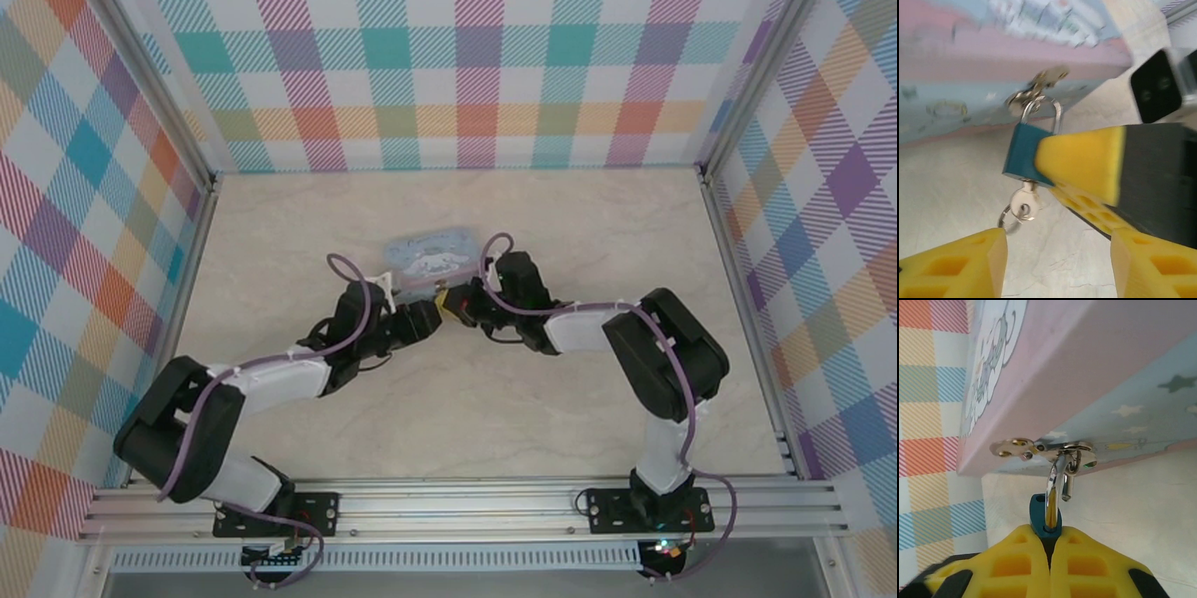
how far ahead of the gripper tips is the padlock at pixel (1024, 152) along its axis
Answer in millimetres.
28 mm
Across and up/down, how far is the padlock at pixel (1024, 152) from where the TCP is pointing (millimetres)?
Left 15 mm, then up 24 mm
For alignment with the key at pixel (1024, 201), how should the TCP move sideways and vertically in the tool frame (millimetres)?
Left 15 mm, then up 4 mm
How far in front of the end effector tip, along its axis, is the key at pixel (1024, 201) (millimetres)?
19 mm
